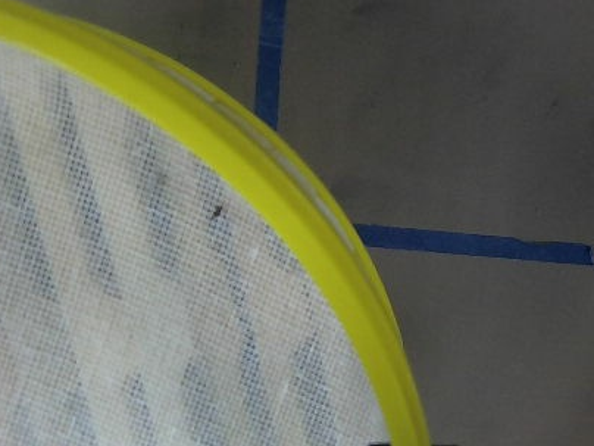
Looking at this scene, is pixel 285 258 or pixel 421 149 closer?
pixel 285 258

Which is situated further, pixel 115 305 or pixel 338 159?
pixel 338 159

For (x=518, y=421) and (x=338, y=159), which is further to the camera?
(x=518, y=421)

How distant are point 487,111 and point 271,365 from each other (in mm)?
173

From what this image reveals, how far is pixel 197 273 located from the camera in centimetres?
16.6

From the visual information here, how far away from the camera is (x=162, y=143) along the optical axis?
160 millimetres

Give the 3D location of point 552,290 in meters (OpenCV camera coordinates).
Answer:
(0.117, 0.031, 0.306)

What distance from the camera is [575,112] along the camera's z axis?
0.944 feet

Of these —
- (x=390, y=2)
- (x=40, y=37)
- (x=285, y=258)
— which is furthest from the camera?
(x=390, y=2)

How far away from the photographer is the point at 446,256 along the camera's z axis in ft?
0.994

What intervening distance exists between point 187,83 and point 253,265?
47mm

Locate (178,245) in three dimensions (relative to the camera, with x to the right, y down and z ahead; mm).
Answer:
(-28, 5, 166)

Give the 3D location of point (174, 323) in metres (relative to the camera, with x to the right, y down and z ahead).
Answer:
(-0.030, 0.025, 0.172)

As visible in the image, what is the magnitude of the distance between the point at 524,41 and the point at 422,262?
104 mm

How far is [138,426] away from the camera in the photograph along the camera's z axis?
0.597 feet

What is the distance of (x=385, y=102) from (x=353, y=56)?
0.076 ft

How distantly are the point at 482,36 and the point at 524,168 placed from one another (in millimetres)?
60

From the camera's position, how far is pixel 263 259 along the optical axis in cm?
15.7

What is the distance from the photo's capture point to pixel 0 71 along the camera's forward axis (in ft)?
0.535

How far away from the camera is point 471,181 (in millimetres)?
295

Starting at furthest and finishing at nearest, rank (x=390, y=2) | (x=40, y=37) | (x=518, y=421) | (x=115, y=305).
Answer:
(x=518, y=421), (x=390, y=2), (x=115, y=305), (x=40, y=37)

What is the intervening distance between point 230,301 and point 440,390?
18.5cm

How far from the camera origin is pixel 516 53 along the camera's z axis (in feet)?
0.928
